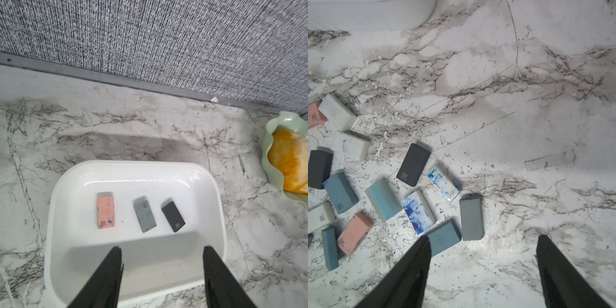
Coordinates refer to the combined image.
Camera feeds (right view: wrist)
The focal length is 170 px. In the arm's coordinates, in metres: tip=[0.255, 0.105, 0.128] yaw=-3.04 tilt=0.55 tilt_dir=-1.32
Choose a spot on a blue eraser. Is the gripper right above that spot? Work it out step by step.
Blue eraser: pixel (444, 237)
Where the gripper would land: (494, 202)
Offset right in the picture ≈ -0.058 m
Offset up in the picture ≈ -0.038 m
Picture right, in the arm's axes = (cos(yaw), sin(yaw)) = (cos(-3.04), sin(-3.04)) = (-0.995, -0.101)
Picture up, in the arm's axes = (-sin(yaw), cos(yaw)) = (0.101, -0.995)
Move = offset right × picture right + offset up × picture up = -0.058 × (-0.995, -0.101) + (-0.038) × (0.101, -0.995) = (0.054, 0.044) m
Target = tip + move = (0.255, 0.105) + (0.054, 0.044) = (0.309, 0.149) m
Distance to move = √(0.054² + 0.044²) = 0.070 m
Lined up (within 0.02 m)? 0.070 ≥ 0.02, so no
